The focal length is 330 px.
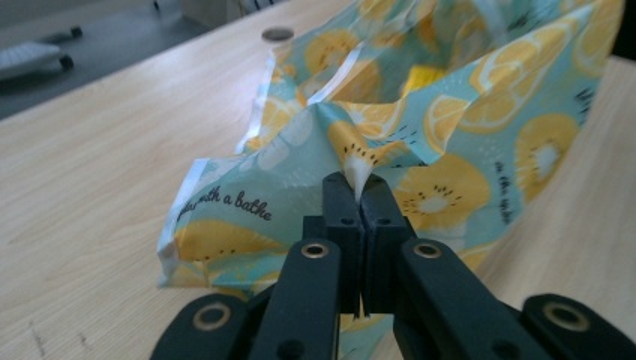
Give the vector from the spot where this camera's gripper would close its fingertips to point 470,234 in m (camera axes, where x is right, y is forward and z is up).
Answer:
(0.058, 0.031, -0.017)

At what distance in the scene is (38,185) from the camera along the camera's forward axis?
30.1 cm

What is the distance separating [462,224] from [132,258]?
0.238 meters

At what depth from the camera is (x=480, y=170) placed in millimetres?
120

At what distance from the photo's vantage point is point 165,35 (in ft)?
5.656

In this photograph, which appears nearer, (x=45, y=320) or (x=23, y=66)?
(x=45, y=320)

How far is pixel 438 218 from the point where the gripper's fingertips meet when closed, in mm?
44

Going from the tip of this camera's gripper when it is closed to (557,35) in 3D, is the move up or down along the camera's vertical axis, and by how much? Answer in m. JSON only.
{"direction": "up", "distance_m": 0.053}

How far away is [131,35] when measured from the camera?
1.727 m

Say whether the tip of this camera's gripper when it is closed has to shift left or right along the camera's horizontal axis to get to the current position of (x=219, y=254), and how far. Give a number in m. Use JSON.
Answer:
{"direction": "left", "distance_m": 0.046}

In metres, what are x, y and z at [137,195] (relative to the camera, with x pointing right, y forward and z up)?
(-0.163, 0.292, -0.014)

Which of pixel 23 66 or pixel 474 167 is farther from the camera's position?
pixel 23 66

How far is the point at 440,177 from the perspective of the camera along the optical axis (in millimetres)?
113

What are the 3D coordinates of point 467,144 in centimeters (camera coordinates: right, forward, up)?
(5.0, 10.9, 1.2)

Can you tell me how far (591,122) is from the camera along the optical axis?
35.0 cm

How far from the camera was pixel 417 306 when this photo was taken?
6.2cm

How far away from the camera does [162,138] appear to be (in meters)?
0.341

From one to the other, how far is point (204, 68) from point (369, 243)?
42.1 cm

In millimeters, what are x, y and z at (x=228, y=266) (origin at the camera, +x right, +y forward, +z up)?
(-34, 123, -33)

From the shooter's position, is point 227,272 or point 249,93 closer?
point 227,272

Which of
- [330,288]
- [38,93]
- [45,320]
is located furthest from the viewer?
[38,93]

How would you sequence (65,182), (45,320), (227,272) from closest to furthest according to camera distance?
(227,272) < (45,320) < (65,182)

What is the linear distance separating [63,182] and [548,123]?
14.74 inches

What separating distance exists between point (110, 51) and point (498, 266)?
6.353 feet

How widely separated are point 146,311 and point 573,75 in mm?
270

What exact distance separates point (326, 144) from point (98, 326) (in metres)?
0.218

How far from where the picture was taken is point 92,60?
1557 mm
